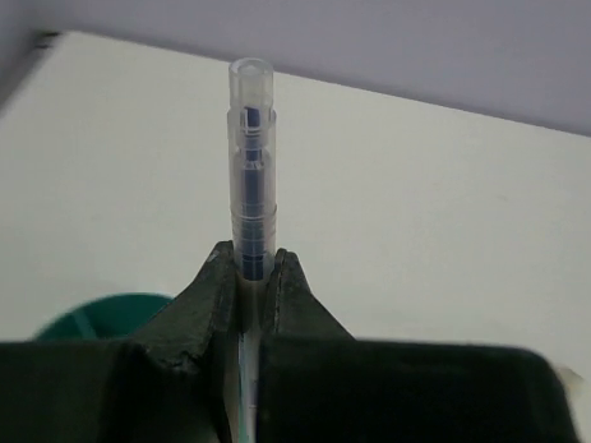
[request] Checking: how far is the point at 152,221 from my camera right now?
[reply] Around 18.9 inches
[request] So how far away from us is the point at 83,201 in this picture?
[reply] Around 19.0 inches
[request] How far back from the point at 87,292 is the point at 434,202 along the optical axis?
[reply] Around 4.9 inches
